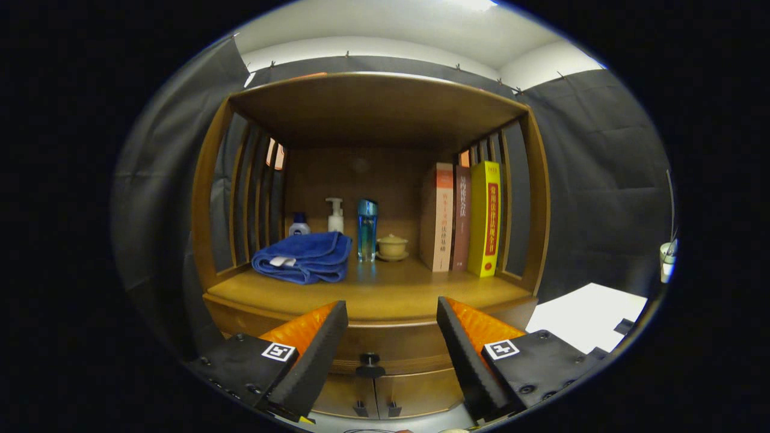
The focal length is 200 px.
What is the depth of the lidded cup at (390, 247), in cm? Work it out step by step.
True size ≈ 7.8 cm
Edge pixels: (377, 247), (406, 247)
Size in the image = 406 - 377 = 29 px
Distance from the camera = focal length · true size / size in the image = 200 · 7.8 / 29 = 53.8 cm
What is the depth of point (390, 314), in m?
0.235
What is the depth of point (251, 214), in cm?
36.5
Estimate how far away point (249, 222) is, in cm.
35.5
